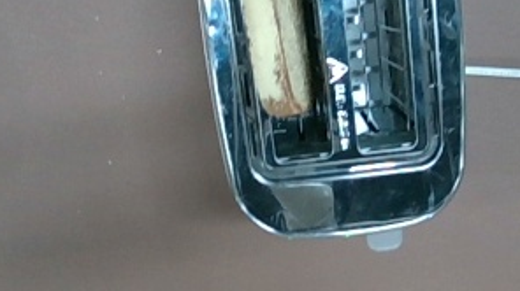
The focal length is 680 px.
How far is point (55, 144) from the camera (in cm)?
61.4
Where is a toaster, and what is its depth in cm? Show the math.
Location: (331, 28)
Edges: (204, 42), (461, 16)
Size in pixels = √((461 - 204)² + (42 - 16)²) = 258 px
Real size ≈ 15.6 cm
Depth = focal length · real size / size in pixels = 680 · 15.6 / 258 = 41.1 cm
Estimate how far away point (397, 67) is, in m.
0.431
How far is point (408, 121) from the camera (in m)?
0.438
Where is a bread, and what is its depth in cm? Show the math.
Location: (280, 23)
Edges: (244, 31), (303, 22)
Size in pixels = √((303 - 244)² + (31 - 22)²) = 60 px
Real size ≈ 3.7 cm
Depth = focal length · real size / size in pixels = 680 · 3.7 / 60 = 41.9 cm
